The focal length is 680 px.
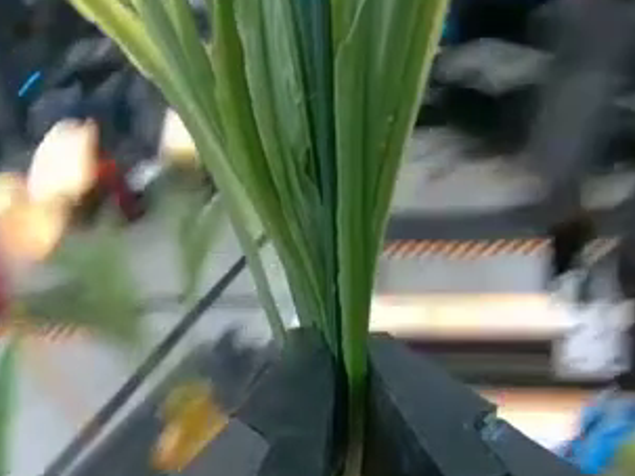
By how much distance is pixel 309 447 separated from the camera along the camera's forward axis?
6.7cm

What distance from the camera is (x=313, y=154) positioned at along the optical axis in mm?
100

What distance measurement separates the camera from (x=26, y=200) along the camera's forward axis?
1.094 feet

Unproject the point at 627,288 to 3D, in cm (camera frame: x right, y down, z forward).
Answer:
(26.2, 4.3, 58.6)

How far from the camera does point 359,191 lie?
9.6 centimetres

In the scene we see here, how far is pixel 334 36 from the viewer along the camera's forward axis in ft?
0.310

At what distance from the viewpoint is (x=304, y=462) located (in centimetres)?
6.4

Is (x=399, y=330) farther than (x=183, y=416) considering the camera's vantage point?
Yes

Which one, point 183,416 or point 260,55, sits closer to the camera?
point 260,55

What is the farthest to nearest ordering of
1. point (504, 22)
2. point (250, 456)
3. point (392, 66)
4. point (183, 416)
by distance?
point (183, 416)
point (504, 22)
point (392, 66)
point (250, 456)

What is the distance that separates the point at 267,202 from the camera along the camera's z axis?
104mm

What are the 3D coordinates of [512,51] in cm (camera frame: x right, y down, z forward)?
(6.5, -6.2, 23.2)

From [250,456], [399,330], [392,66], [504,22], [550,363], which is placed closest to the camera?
[250,456]

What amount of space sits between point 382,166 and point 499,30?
0.158m

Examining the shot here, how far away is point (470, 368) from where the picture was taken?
65.3 cm

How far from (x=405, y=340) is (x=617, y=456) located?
0.264m

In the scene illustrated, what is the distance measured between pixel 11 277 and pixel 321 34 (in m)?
0.221

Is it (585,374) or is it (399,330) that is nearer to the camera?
(585,374)

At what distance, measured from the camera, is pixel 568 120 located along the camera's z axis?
0.637 ft

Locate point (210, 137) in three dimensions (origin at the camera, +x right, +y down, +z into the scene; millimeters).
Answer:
(-17, -16, 106)

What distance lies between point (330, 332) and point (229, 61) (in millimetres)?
43

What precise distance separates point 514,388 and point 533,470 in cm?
60.0
